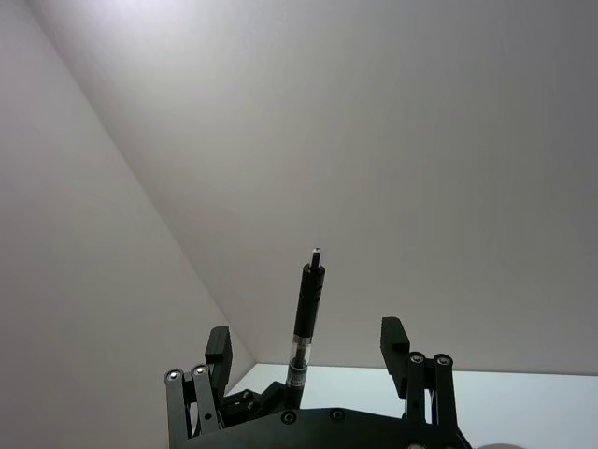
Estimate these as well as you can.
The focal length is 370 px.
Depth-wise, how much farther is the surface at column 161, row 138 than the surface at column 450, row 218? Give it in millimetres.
291 millimeters behind.

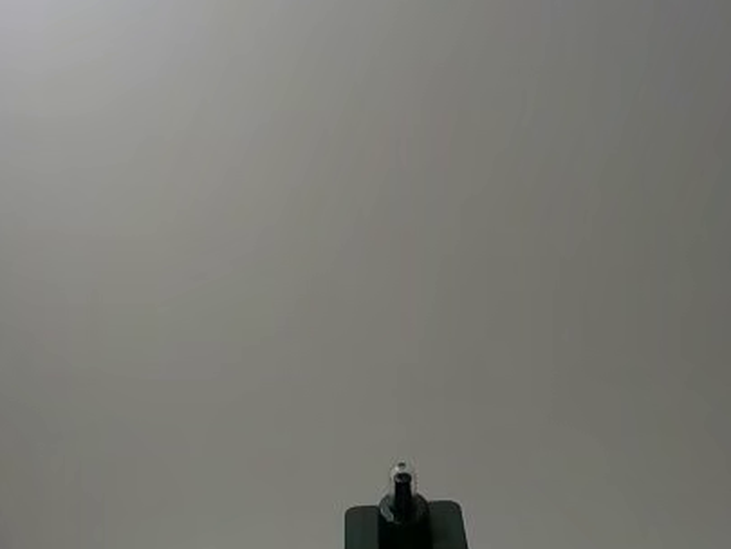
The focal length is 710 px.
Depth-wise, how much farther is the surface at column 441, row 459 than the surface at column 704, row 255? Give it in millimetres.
135 millimeters behind.

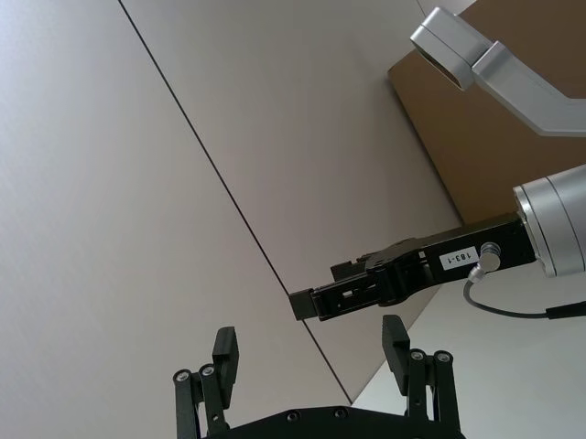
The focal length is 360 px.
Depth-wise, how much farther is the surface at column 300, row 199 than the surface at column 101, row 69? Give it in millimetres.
149 millimeters behind.

